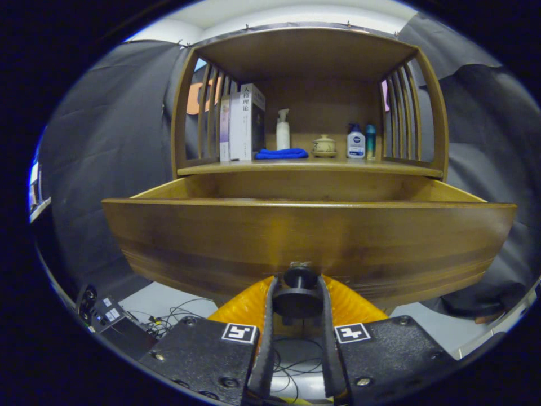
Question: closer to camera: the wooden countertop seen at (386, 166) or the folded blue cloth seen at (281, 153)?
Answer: the wooden countertop

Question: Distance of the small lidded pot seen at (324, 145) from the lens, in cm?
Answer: 50.9 cm

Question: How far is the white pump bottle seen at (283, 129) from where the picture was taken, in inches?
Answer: 21.7 in

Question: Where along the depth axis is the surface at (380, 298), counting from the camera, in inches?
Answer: 5.2 in

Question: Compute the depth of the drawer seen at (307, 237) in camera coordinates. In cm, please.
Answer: 13.0 cm

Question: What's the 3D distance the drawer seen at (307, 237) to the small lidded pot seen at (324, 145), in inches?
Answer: 18.2 in

